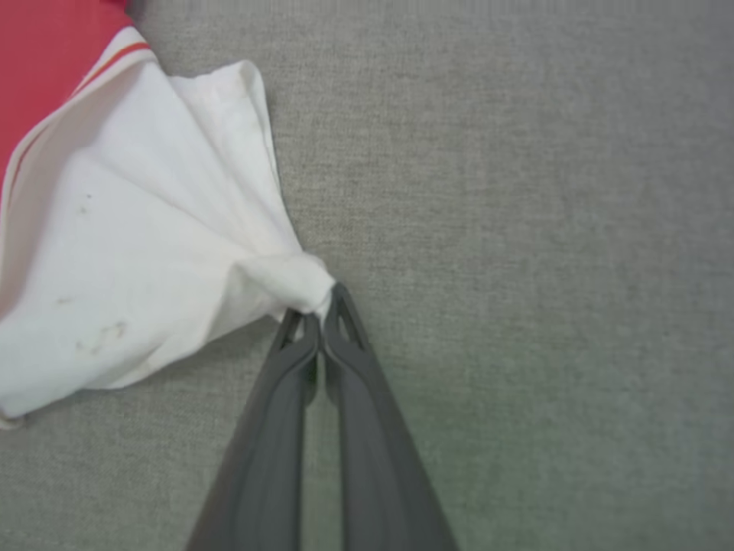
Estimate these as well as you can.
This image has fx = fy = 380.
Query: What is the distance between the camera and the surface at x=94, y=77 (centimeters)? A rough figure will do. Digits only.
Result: 13
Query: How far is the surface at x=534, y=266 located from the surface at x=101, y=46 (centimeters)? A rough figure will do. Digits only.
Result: 19
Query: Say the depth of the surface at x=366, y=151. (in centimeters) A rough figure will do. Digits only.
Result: 14
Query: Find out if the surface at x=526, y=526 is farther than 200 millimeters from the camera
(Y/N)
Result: N
